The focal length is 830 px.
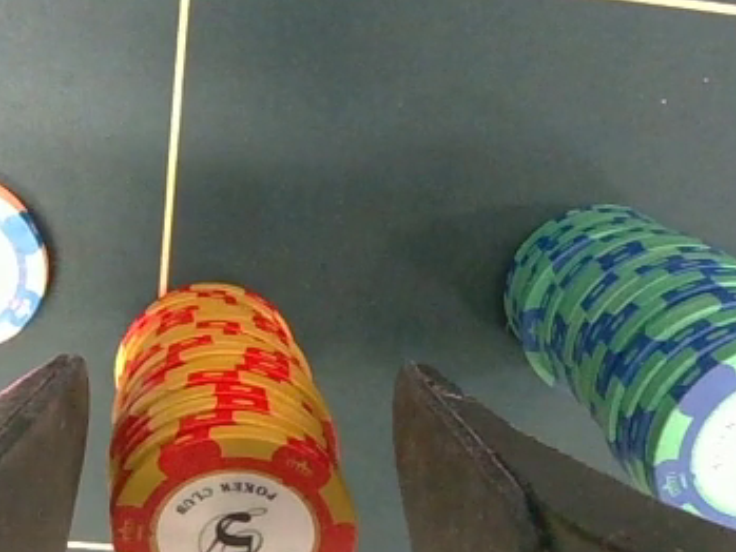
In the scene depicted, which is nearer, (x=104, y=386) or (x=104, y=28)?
(x=104, y=28)

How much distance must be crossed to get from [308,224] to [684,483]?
0.090m

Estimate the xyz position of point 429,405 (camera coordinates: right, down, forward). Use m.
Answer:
(0.008, 0.019, 0.122)

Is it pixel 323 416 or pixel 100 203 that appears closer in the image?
pixel 323 416

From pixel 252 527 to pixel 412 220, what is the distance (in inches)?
3.23

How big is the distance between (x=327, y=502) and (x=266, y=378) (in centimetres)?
2.3

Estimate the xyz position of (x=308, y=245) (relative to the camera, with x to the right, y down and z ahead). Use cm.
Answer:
(-1.4, -0.7, 18.7)

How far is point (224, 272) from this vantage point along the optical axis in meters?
0.186

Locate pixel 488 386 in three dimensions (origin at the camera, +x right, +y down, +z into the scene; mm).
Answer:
(29, 27, 208)

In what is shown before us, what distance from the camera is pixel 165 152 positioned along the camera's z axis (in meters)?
0.174

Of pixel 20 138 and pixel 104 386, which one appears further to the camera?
pixel 104 386

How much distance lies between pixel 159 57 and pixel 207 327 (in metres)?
0.057

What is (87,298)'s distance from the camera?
7.23 inches

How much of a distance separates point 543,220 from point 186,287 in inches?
3.21

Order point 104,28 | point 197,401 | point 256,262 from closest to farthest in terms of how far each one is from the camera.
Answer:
1. point 197,401
2. point 104,28
3. point 256,262

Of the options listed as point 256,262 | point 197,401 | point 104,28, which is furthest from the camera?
point 256,262

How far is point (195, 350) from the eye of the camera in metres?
0.147

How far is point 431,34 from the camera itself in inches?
6.80

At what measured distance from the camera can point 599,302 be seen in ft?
0.520

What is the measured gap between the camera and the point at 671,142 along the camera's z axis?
0.190 meters

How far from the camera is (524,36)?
0.176 m

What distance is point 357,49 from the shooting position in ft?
0.563

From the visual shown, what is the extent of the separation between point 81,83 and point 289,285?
64 millimetres
